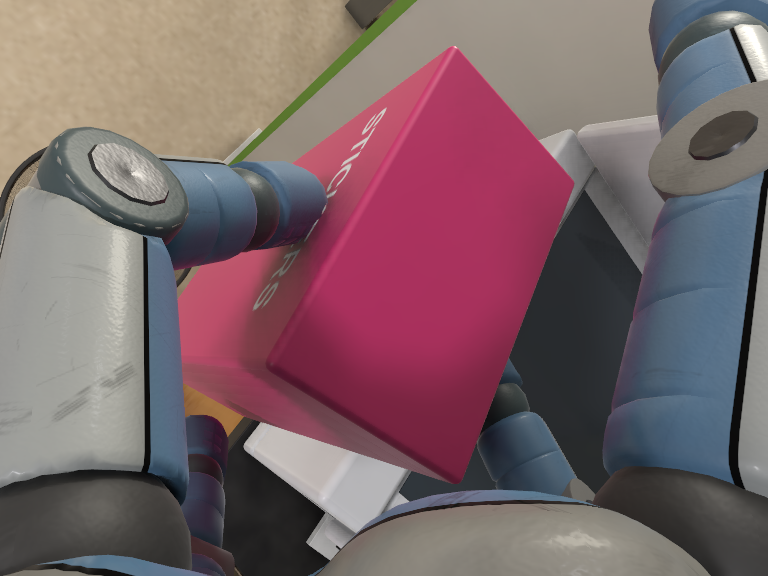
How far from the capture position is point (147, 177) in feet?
0.270

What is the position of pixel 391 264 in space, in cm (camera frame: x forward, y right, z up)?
(11.9, 0.2, 0.5)

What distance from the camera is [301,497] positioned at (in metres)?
0.408

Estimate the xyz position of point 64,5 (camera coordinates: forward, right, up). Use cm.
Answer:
(98.8, -61.2, 54.1)

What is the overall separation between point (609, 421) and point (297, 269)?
0.081 m

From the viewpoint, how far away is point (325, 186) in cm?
15.2

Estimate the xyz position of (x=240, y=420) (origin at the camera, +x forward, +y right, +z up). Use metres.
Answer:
(0.422, -0.118, -0.108)

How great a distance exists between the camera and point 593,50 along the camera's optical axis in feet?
1.387

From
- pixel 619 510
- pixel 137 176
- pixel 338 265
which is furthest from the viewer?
pixel 338 265

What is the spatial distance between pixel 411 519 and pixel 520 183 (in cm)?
12.6

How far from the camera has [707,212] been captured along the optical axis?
0.064 m

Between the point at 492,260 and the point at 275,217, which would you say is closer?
the point at 275,217

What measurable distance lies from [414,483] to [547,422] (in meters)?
0.115

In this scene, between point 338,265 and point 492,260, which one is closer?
point 338,265

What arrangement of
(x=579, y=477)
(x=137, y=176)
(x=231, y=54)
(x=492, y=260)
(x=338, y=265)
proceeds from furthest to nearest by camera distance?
1. (x=231, y=54)
2. (x=579, y=477)
3. (x=492, y=260)
4. (x=338, y=265)
5. (x=137, y=176)

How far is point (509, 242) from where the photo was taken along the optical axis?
0.467ft

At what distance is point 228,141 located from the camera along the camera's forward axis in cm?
113.9

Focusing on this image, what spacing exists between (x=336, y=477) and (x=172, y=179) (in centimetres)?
22.1

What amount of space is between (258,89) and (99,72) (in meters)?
0.321

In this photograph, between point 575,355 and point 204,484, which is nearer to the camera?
point 204,484

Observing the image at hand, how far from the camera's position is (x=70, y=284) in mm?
62

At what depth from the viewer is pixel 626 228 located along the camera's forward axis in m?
0.419

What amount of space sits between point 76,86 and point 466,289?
3.687ft
